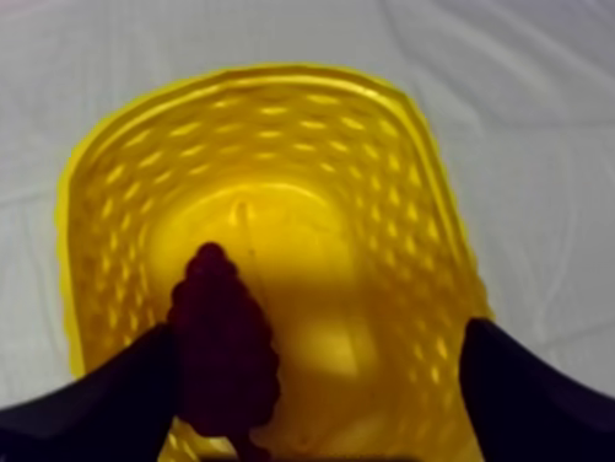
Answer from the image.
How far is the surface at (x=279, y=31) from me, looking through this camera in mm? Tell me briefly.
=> About 358 mm.
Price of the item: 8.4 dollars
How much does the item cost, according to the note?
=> The item costs 8.4 dollars.
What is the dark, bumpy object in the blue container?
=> The container is yellow, not blue; the object looks like a bunch of grapes.
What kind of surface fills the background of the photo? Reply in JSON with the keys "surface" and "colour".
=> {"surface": "cloth", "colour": "white"}
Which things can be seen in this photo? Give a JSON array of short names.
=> ["basket", "dark red bumpy object like a bunch of grapes", "black gripper fingers", "pale cloth"]
